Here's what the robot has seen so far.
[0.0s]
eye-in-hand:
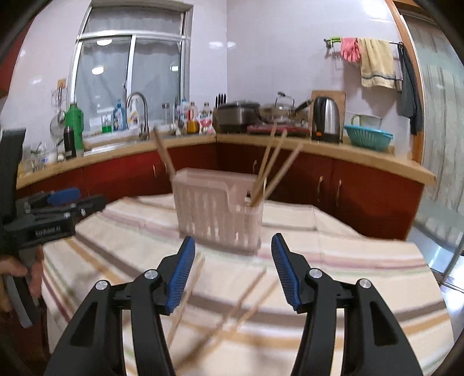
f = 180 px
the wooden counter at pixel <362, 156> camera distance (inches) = 18.8
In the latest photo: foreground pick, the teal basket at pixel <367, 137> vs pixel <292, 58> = teal basket at pixel <367, 137>
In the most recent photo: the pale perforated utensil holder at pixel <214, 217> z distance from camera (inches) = 12.8
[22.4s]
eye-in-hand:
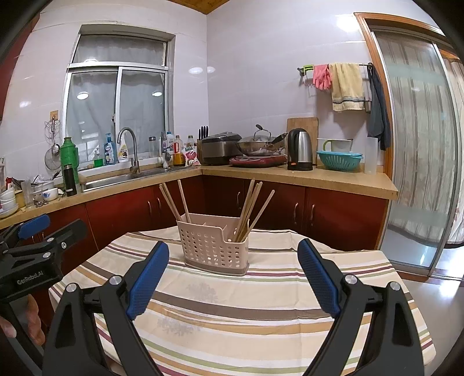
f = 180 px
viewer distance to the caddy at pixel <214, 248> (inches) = 16.9
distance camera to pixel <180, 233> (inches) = 18.0
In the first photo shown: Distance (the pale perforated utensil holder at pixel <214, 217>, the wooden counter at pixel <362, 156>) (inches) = 20.8
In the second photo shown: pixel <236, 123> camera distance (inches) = 64.0
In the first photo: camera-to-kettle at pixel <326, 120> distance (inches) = 26.9
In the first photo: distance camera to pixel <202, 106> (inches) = 53.0
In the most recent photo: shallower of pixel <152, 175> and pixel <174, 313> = pixel <174, 313>
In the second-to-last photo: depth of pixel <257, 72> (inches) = 51.9
